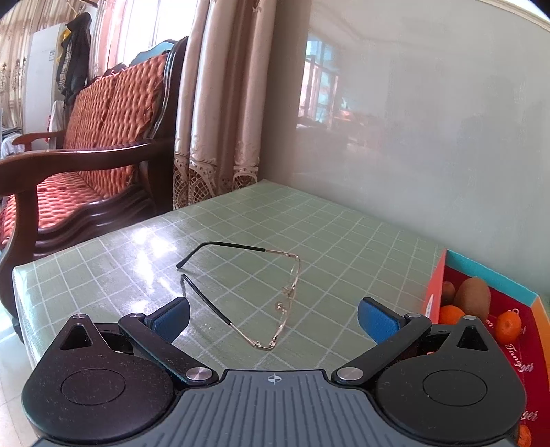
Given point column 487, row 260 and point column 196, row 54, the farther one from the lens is point column 196, row 54.
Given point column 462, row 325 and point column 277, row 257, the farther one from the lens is point column 277, row 257.
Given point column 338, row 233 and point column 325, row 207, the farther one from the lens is point column 325, row 207.
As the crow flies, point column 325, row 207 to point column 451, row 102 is 0.327 m.
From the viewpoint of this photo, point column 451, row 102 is 0.337 m away.
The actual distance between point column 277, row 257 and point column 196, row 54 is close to 0.482 m.
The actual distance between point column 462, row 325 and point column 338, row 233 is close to 0.314 m.
